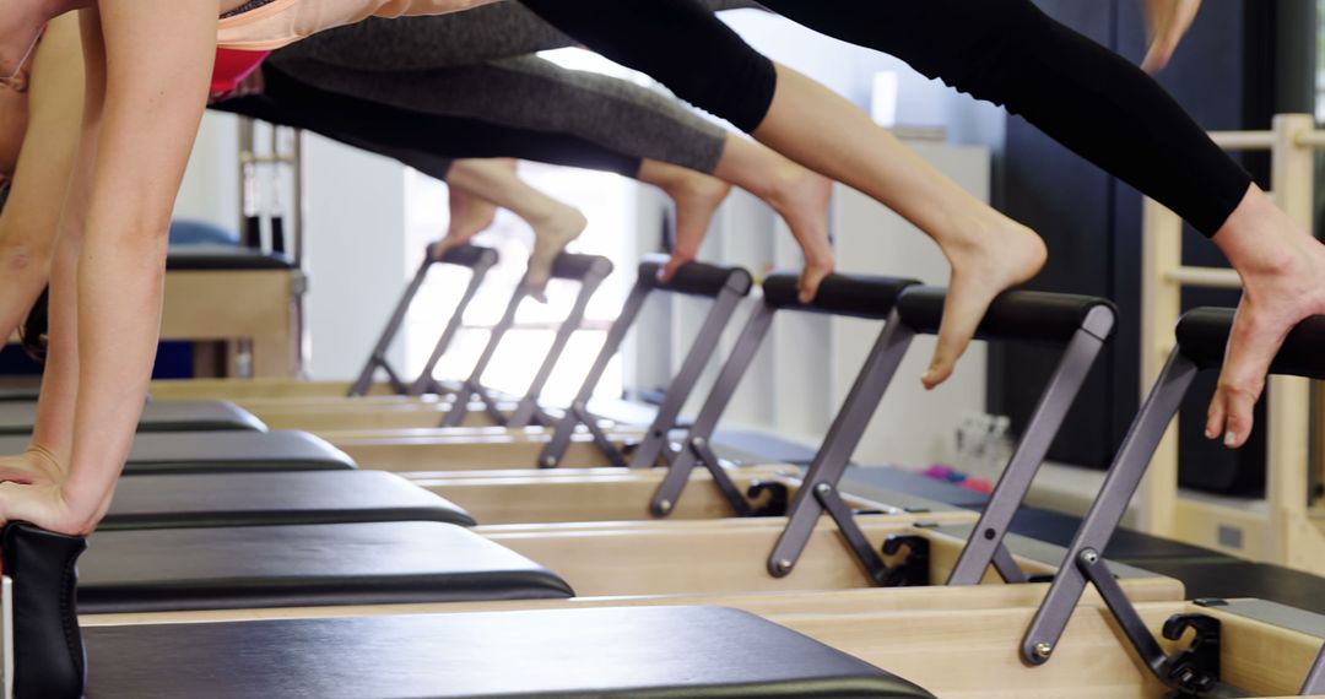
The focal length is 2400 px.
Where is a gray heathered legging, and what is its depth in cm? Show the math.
Location: (531, 103)
Edge pixels: (269, 60), (723, 135)
Apparent span = sqrt((723 - 269)^2 + (135 - 60)^2) = 460 px
True span ≈ 72.0 cm
Distance from the camera = focal length * true span / apparent span = 2400 * 72.0 / 460 = 375.7 cm
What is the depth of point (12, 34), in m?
2.138
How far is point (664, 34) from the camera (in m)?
2.672
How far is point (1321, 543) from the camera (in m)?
4.522
